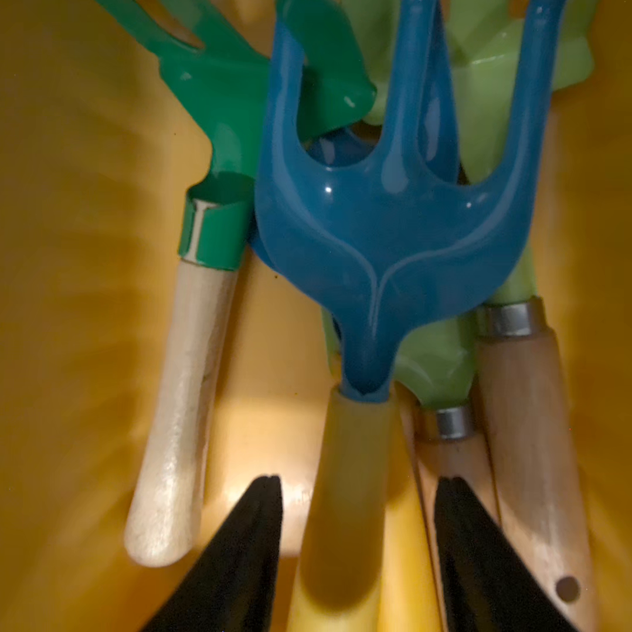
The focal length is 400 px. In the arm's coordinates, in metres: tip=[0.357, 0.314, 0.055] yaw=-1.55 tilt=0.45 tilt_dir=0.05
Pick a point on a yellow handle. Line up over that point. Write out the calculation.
Yellow handle: pixel (335, 601)
Going straight down, the gripper lands at: (366, 500)
Offset right in the image ~ -0.006 m
Offset up in the image ~ -0.009 m
Image right, in the arm's axes = (cos(yaw), sin(yaw)) = (cos(-1.55), sin(-1.55)) = (0.021, -1.000)
Image up, in the arm's axes = (-sin(yaw), cos(yaw)) = (1.000, 0.021)
Move = offset right * image right + offset up * image up = -0.006 * (0.021, -1.000) + (-0.009) * (1.000, 0.021) = (-0.009, 0.006) m
Target = tip + move = (0.357, 0.314) + (-0.009, 0.006) = (0.348, 0.320) m
Length of the move = sqrt((-0.009)**2 + 0.006**2) = 0.011 m
Lined up before moving (within 0.02 m)? 0.011 < 0.02, so yes
